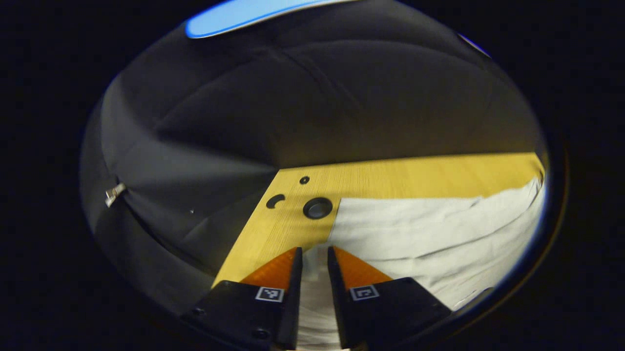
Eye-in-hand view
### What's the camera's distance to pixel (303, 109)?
around 225 mm

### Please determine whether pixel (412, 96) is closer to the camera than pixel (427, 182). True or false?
true

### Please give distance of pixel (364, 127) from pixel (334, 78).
around 108 mm

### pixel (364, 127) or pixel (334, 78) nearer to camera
pixel (334, 78)

